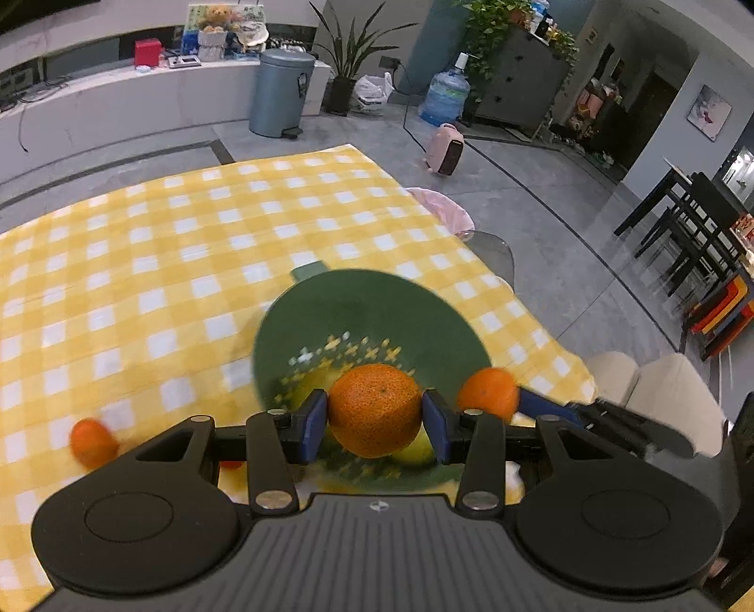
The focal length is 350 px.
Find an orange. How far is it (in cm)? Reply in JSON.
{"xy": [375, 402], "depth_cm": 14.0}
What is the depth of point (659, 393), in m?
0.415
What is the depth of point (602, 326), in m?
1.303
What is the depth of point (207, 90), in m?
1.230
